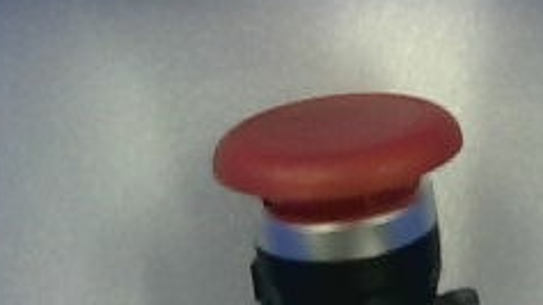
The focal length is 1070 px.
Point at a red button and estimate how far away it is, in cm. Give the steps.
Pixel: (335, 157)
Edge pixels: (214, 165), (456, 149)
Apparent size = sqrt((456 - 214)**2 + (165 - 149)**2) = 243 px
Physical size ~ 3.9 cm
Distance = focal length * physical size / apparent size = 1070 * 3.9 / 243 = 17.2 cm
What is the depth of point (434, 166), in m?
0.17
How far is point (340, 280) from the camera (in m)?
0.17
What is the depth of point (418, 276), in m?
0.17
